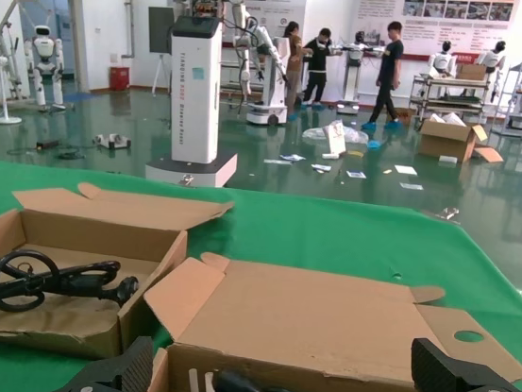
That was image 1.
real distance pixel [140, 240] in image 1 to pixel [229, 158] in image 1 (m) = 2.37
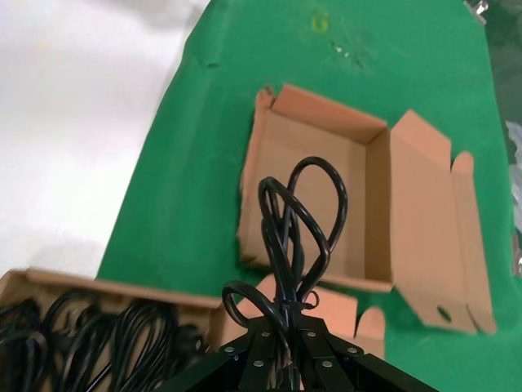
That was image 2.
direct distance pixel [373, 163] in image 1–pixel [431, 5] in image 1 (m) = 3.79
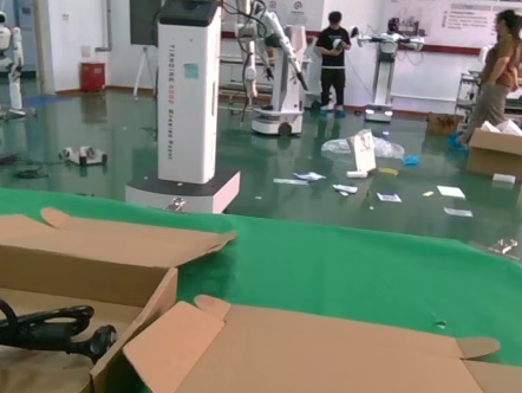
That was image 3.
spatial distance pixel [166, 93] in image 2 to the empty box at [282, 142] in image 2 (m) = 0.18
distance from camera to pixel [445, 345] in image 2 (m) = 0.45
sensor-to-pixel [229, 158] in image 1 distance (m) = 2.84
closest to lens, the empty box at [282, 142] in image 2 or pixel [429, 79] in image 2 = empty box at [282, 142] in image 2
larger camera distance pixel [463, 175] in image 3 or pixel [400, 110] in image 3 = pixel [400, 110] in image 3
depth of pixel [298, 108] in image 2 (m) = 0.47
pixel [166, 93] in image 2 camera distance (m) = 0.44
